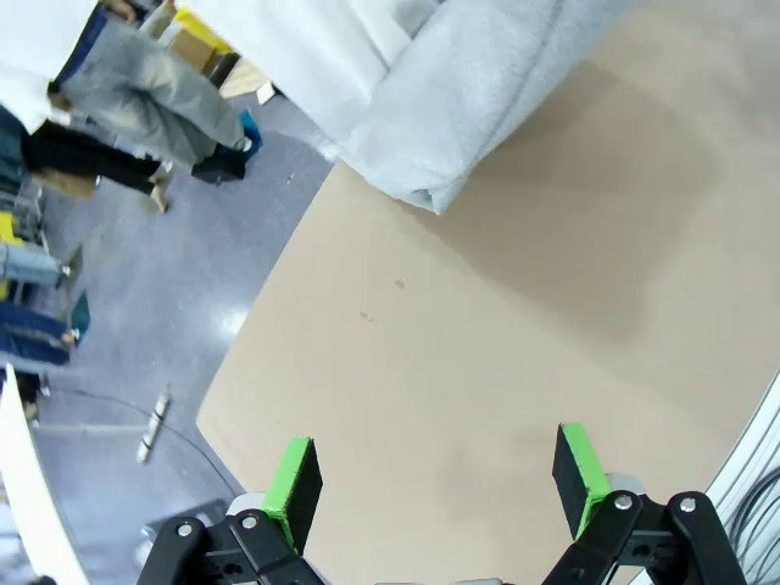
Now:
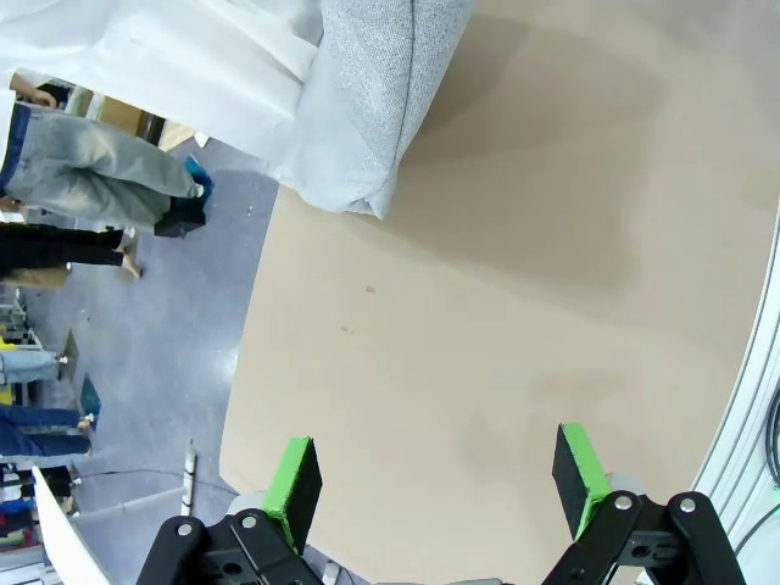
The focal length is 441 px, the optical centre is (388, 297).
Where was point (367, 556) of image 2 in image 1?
[319, 540]
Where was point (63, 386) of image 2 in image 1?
[58, 296]
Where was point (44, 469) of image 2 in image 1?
[17, 371]
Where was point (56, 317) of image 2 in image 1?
[70, 227]
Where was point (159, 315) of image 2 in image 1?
[172, 253]
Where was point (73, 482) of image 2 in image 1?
[41, 390]
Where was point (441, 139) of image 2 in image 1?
[507, 160]
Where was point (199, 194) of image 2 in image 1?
[245, 148]
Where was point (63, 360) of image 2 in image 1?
[66, 270]
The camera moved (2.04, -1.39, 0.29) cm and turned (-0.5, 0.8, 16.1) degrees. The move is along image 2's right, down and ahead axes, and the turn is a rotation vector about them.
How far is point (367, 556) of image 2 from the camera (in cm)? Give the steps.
In image 1: (319, 540)
Lens distortion: too large to triangulate
Depth by eye ~ 50.5 cm
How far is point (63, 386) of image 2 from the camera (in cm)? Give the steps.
In image 1: (58, 296)
Lens distortion: too large to triangulate
Depth by eye ~ 289.3 cm
